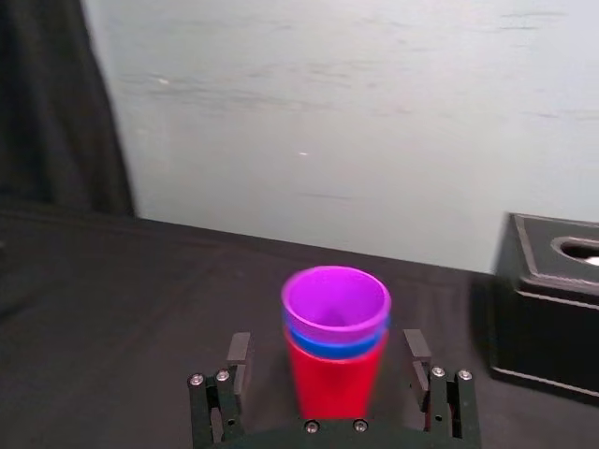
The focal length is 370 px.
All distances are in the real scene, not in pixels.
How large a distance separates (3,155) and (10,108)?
0.093 m

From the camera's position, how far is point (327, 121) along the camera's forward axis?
0.715m

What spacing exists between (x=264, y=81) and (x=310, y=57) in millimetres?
104

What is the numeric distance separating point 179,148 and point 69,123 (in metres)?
0.231

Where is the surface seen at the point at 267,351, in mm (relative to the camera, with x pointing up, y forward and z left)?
(-107, 325, 32)

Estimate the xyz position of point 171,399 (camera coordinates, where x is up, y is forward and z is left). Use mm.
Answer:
(-130, 281, 101)

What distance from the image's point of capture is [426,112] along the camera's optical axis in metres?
0.650

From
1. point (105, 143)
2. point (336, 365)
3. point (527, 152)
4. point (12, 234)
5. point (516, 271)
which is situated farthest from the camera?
point (105, 143)

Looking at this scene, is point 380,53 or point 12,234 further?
point 380,53

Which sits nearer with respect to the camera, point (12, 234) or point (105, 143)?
point (12, 234)

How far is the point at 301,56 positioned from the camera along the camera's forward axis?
68.0 cm

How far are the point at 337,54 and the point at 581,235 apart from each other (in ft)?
1.653

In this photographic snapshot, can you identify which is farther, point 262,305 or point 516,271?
point 262,305

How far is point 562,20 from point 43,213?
86.1 centimetres

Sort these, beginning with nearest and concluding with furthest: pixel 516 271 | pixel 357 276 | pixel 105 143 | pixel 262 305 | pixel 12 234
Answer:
pixel 357 276 → pixel 516 271 → pixel 262 305 → pixel 12 234 → pixel 105 143

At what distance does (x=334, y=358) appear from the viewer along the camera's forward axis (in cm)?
20.5

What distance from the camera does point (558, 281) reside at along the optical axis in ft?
0.822

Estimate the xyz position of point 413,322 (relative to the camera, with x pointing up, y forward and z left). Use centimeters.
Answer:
(-8.9, 35.8, -10.7)

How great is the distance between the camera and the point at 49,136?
777mm

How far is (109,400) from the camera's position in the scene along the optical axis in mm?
280

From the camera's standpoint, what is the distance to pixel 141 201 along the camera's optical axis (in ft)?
3.151

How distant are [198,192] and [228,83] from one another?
0.881ft

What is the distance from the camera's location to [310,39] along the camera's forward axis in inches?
26.12
